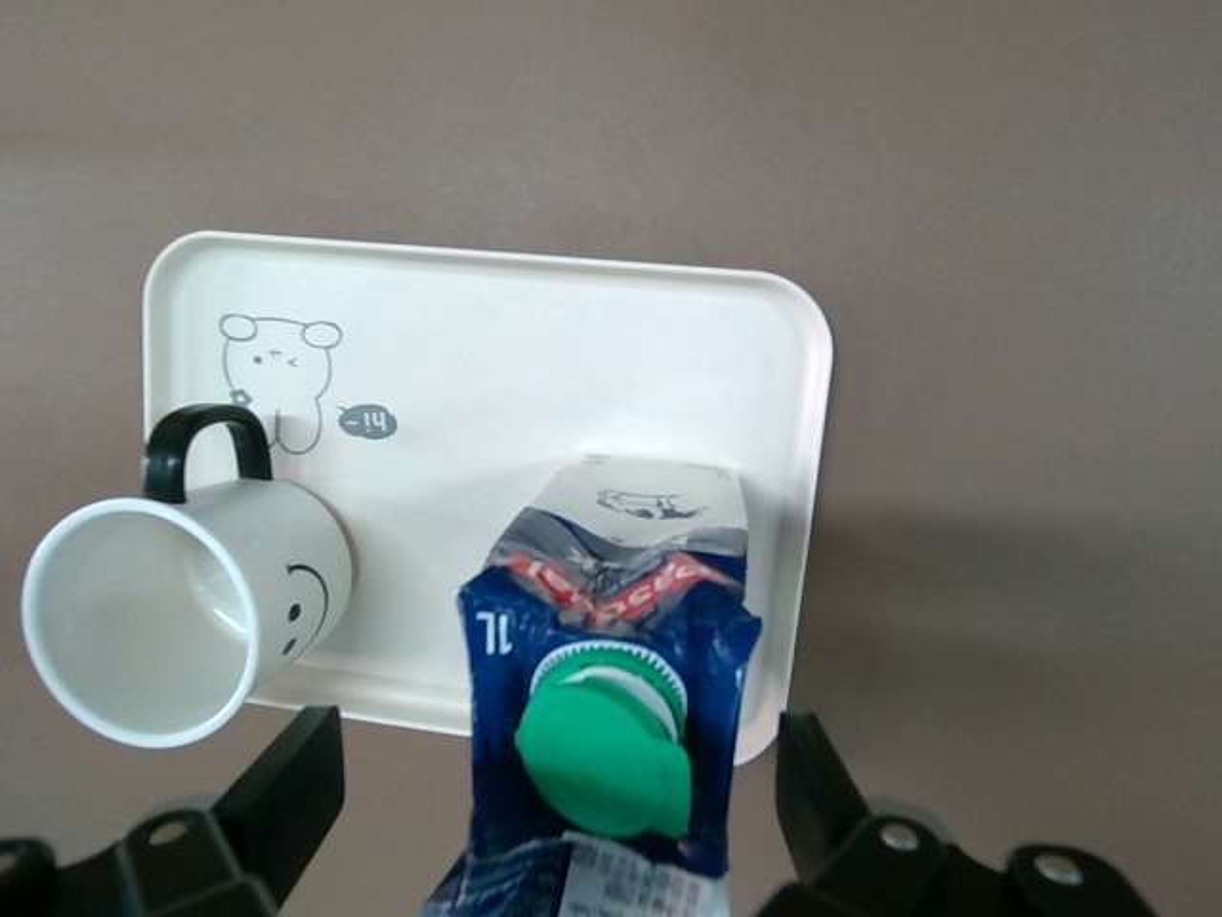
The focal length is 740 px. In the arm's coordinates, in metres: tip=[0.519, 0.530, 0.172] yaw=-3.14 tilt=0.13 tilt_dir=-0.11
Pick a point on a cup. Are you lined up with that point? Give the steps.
Cup: pixel (193, 612)
Going straight down, the gripper lands at: (567, 730)
Gap right in the image ≈ -0.208 m
Gap up in the image ≈ -0.027 m (measured parallel to the ground, though from here the point appears above the landing spot)
Image right, in the arm's axes = (cos(yaw), sin(yaw)) = (cos(-3.14), sin(-3.14)) = (-1.000, -0.002)
Image up, in the arm's axes = (-sin(yaw), cos(yaw)) = (0.002, -1.000)
Move = gap right × image right + gap up × image up = -0.208 × (-1.000, -0.002) + (-0.027) × (0.002, -1.000) = (0.208, 0.027) m
Goal = tip + move = (0.519, 0.530) + (0.208, 0.027) = (0.727, 0.557) m
Distance to move = √(0.208² + 0.027²) = 0.210 m
Lined up (within 0.02 m)? 0.210 ≥ 0.02, so no
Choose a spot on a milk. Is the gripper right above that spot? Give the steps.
Milk: pixel (611, 669)
Going straight down, the gripper lands at: (567, 730)
Gap right in the image ≈ 0.013 m
Gap up in the image ≈ 0.022 m
Image right, in the arm's axes = (cos(yaw), sin(yaw)) = (cos(-3.14), sin(-3.14)) = (-1.000, -0.002)
Image up, in the arm's axes = (-sin(yaw), cos(yaw)) = (0.002, -1.000)
Move = gap right × image right + gap up × image up = 0.013 × (-1.000, -0.002) + 0.022 × (0.002, -1.000) = (-0.013, -0.022) m
Goal = tip + move = (0.519, 0.530) + (-0.013, -0.022) = (0.506, 0.508) m
Distance to move = √((-0.013)² + (-0.022)²) = 0.026 m
Lined up (within 0.02 m)? 0.026 ≥ 0.02, so no
